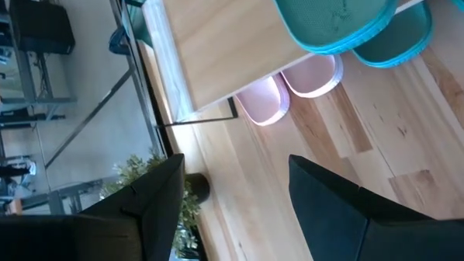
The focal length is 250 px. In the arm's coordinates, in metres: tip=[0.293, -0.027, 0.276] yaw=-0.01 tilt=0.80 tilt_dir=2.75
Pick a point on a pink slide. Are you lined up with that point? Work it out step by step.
Pink slide: pixel (313, 77)
Spot straight below the gripper: (383, 125)
Gap right in the image ≈ -0.080 m
Gap up in the image ≈ 0.063 m
Image right, in the arm's axes = (cos(yaw), sin(yaw)) = (cos(-0.01), sin(-0.01)) = (1.000, -0.010)
Image up, in the arm's axes = (-sin(yaw), cos(yaw)) = (0.010, 1.000)
Move = gap right × image right + gap up × image up = -0.080 × (1.000, -0.010) + 0.063 × (0.010, 1.000) = (-0.079, 0.064) m
Goal = tip + move = (0.293, -0.027) + (-0.079, 0.064) = (0.214, 0.037) m
Distance to move = √((-0.079)² + 0.064²) = 0.102 m
Lined up (within 0.02 m)? 0.102 ≥ 0.02, so no
